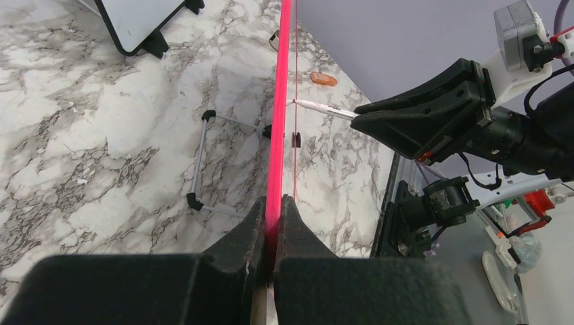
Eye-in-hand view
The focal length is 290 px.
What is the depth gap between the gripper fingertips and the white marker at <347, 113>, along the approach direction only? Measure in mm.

181 mm

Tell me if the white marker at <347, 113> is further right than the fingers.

yes

